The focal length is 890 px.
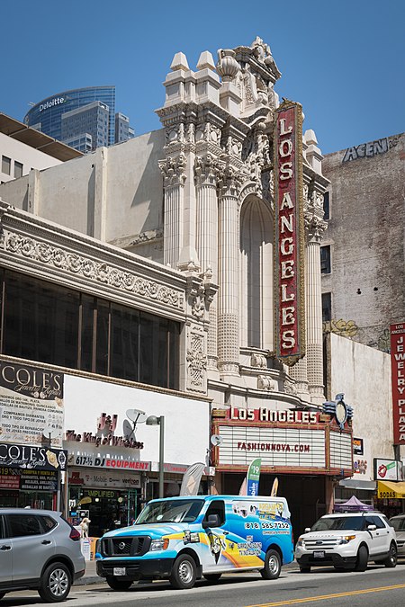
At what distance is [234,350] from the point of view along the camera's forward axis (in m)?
39.0

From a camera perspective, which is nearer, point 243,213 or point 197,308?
point 197,308

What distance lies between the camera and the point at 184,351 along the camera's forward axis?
35.1 m

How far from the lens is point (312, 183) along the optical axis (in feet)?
154

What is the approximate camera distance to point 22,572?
16.5 meters

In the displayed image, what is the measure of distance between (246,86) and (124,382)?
19.3m

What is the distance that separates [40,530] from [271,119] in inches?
1208

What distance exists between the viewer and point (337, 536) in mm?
23953

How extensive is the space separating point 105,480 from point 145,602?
589 inches

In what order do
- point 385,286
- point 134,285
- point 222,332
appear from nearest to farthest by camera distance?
point 134,285 → point 222,332 → point 385,286

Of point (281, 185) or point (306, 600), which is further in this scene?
point (281, 185)

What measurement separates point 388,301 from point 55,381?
123 feet

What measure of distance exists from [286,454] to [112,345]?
32.9ft

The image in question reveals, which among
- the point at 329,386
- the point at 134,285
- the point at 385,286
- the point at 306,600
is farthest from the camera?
the point at 385,286

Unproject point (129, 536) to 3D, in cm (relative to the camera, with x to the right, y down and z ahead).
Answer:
(-160, 508, 1947)

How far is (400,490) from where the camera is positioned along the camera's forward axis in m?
47.8

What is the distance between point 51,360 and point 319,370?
1929cm

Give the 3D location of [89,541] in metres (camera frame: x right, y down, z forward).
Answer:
(-3.63, 7.67, 28.70)

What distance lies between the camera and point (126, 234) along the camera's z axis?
42031mm

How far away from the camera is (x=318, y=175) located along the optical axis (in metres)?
47.2

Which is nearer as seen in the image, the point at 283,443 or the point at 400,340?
the point at 283,443

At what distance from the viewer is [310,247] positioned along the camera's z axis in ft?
155

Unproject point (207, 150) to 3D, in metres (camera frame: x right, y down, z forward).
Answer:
(0.22, -6.76, 39.44)
